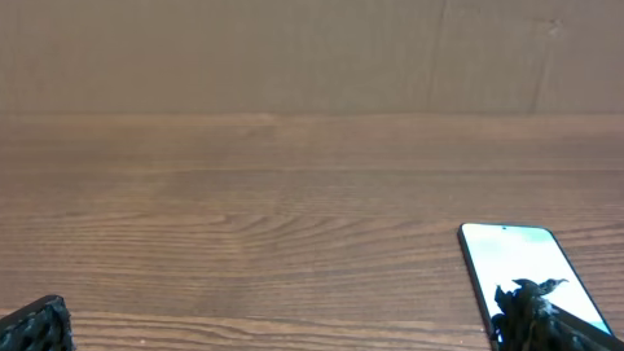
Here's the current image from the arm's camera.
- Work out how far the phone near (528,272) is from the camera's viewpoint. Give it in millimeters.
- 336 millimeters.
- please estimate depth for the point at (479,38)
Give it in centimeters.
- 57.3 centimeters.
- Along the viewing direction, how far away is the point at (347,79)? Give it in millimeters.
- 598 millimeters.
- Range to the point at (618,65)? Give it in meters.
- 0.594 meters.
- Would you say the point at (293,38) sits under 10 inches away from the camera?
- No.
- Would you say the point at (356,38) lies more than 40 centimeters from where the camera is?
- Yes.
